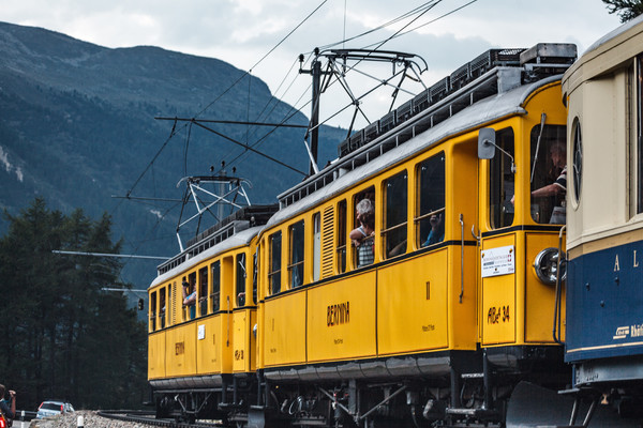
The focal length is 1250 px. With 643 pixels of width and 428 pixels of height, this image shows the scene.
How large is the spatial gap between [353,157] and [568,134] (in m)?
6.21

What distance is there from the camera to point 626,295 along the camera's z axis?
24.4 feet

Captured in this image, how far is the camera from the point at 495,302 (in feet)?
33.6

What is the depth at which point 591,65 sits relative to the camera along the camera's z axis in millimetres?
8125

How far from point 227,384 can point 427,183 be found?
11035 millimetres

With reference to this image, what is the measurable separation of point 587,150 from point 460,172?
112 inches

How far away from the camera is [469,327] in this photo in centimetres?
1073

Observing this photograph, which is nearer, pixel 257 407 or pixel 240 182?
pixel 257 407

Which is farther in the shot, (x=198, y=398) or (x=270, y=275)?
(x=198, y=398)

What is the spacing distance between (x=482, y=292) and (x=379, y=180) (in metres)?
2.70

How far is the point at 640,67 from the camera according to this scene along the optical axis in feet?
24.6

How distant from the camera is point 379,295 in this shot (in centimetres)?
1277

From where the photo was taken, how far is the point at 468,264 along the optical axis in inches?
423

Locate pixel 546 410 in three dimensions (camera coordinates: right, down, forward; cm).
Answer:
(172, 151, 959)

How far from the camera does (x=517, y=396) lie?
31.9 feet

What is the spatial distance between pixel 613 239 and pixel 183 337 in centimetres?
1863

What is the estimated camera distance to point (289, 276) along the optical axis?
55.9ft

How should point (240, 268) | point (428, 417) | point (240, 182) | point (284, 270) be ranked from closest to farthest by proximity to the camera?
point (428, 417) → point (284, 270) → point (240, 268) → point (240, 182)

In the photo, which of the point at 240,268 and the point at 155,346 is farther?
the point at 155,346

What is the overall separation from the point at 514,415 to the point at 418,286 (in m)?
2.14

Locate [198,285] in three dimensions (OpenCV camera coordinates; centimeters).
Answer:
(-237, 137, 2406)

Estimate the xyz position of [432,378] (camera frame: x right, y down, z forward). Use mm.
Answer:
(1076, 1595, 12102)

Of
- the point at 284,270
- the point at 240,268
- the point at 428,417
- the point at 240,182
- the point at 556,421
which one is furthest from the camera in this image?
the point at 240,182
